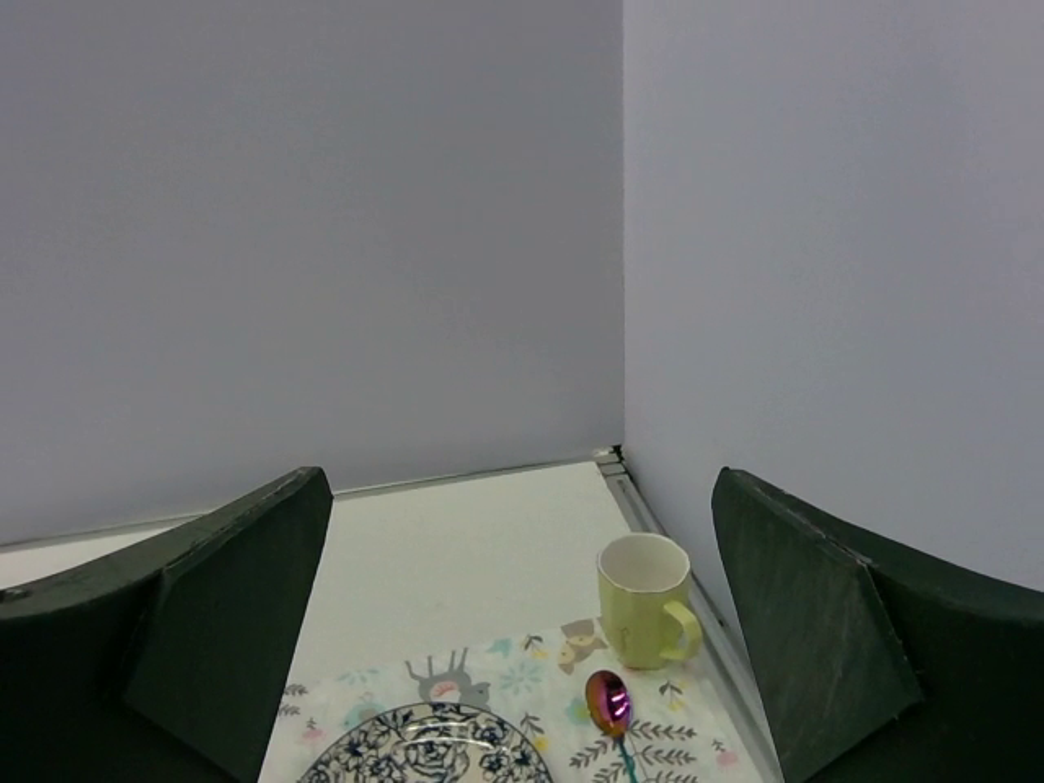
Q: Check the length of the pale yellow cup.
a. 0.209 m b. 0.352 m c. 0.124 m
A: c
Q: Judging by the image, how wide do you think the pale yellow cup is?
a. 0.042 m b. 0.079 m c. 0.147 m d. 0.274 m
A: b
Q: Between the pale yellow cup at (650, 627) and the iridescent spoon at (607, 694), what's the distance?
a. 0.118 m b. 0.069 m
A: b
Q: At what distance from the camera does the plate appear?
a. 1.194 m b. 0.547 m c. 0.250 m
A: b
